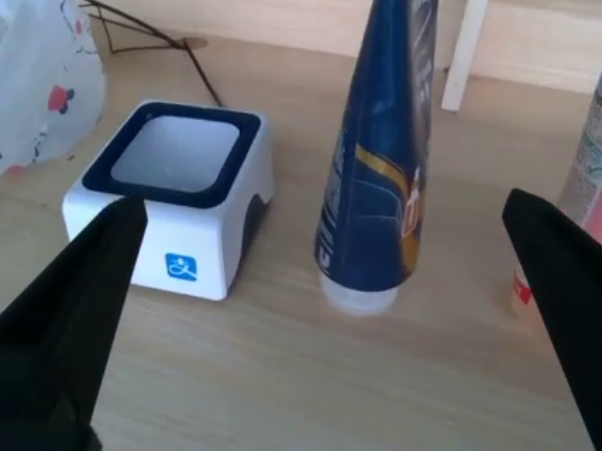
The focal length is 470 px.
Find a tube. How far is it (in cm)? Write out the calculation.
Location: (379, 141)
Opposite edges: (337, 136), (428, 147)
Apparent size = sqrt((428 - 337)**2 + (147 - 136)**2) = 92 px
True size ~ 3.8 cm
Distance = focal length * true size / apparent size = 470 * 3.8 / 92 = 19.4 cm
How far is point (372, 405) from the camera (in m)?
0.231
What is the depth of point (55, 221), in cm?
33.2
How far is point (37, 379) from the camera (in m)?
0.069
